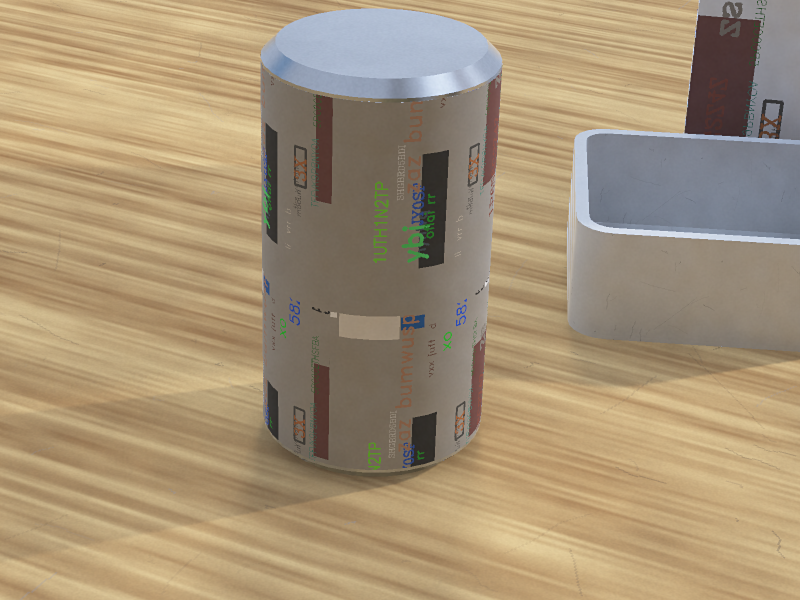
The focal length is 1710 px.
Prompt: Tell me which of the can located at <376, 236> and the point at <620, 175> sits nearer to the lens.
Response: can located at <376, 236>

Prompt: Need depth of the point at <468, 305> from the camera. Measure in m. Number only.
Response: 0.480

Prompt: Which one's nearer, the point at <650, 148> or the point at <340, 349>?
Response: point at <340, 349>

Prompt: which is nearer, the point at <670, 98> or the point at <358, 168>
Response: point at <358, 168>

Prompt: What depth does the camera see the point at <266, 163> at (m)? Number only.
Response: 0.469

